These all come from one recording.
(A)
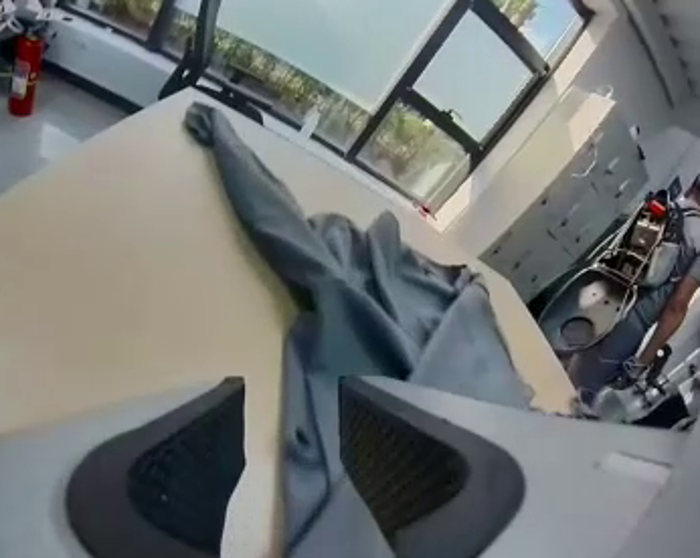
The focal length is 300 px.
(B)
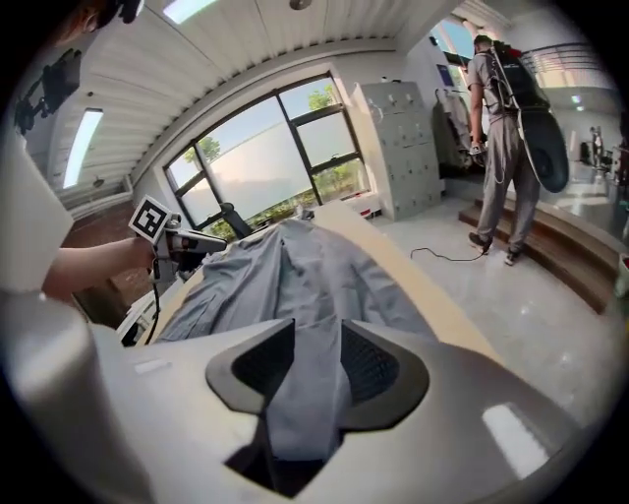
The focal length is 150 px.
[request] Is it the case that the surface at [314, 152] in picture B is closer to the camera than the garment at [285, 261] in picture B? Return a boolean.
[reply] false
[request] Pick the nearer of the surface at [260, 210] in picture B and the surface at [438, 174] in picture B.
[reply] surface at [438, 174] in picture B
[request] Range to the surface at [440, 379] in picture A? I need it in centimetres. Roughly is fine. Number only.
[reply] 29
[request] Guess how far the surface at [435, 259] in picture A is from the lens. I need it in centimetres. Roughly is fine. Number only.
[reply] 59
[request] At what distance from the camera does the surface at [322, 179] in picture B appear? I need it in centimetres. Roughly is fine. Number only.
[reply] 232
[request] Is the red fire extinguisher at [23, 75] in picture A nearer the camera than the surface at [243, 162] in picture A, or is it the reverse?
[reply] surface at [243, 162] in picture A
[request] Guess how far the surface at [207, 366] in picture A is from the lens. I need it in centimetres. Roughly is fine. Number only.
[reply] 18
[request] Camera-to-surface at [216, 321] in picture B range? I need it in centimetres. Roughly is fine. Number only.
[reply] 28
